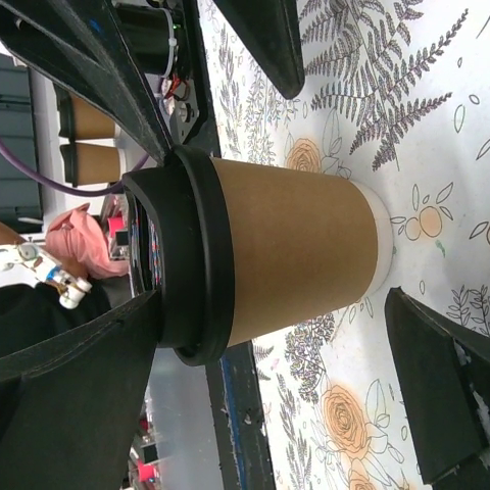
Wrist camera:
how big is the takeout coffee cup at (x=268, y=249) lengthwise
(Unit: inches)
4.1 in
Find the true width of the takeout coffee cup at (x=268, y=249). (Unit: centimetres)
7.1 cm
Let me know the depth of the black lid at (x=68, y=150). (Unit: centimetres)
73.2 cm
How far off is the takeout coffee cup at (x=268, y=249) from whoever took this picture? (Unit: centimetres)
14.1 cm
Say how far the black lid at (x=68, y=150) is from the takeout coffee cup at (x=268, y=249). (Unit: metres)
0.727 m
